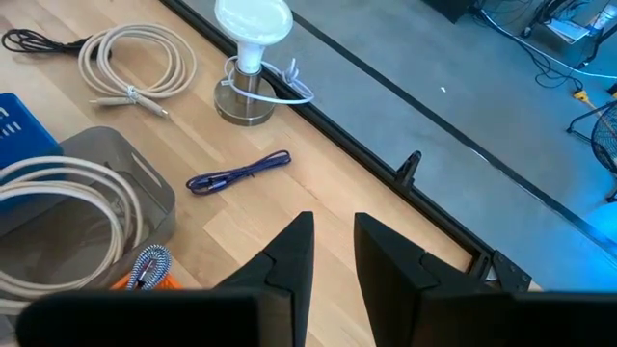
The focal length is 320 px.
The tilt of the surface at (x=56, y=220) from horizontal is 1 deg.
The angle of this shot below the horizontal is 58 deg.
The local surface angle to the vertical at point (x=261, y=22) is 81 deg.
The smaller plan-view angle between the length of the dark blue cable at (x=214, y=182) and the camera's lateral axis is 30 deg.
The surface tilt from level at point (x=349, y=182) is 0 deg.
